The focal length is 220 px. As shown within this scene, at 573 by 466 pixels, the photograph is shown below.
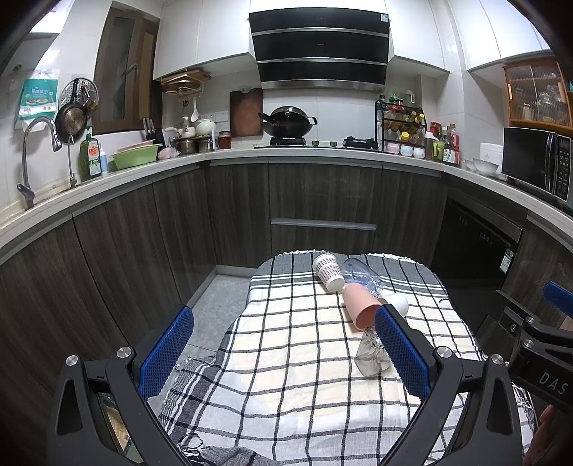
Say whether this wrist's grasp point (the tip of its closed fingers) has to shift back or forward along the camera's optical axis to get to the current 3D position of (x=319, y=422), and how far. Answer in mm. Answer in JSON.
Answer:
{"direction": "forward", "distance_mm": 132}

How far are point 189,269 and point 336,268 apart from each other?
85.6cm

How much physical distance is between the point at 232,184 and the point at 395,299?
103.7cm

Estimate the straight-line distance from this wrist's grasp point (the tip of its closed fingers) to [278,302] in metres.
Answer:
0.433

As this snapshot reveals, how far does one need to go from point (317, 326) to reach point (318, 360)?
9.8cm

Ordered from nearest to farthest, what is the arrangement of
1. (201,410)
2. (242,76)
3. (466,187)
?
(201,410)
(466,187)
(242,76)

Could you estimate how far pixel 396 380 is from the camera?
315 mm

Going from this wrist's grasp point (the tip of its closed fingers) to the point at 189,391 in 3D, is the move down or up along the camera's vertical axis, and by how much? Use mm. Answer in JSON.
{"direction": "down", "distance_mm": 207}

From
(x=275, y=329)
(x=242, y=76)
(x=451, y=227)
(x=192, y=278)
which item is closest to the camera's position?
(x=275, y=329)

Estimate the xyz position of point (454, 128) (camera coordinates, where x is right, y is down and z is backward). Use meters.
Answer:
(0.980, -0.663, -0.851)

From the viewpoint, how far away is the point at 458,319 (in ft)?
1.388

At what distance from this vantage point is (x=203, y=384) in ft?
0.968

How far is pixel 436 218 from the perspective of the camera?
3.461ft

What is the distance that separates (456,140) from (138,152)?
1776mm

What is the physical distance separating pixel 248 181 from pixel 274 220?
10.55 inches

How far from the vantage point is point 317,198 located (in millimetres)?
1155

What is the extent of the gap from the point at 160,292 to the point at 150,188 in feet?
1.497

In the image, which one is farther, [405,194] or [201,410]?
[405,194]

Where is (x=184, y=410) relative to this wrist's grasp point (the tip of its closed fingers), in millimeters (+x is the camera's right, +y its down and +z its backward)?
(-154, 226, -112)

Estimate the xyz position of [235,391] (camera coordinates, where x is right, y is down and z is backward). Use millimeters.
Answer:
(-82, 249, -303)

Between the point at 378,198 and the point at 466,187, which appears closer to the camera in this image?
the point at 466,187

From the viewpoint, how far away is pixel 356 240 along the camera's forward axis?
1216 millimetres

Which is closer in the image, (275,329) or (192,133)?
(275,329)

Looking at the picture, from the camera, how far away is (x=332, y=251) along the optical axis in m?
1.274

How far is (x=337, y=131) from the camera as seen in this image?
146.6cm

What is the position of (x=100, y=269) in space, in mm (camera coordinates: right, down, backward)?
(-604, 87, -535)

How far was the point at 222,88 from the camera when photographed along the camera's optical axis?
4.609 ft
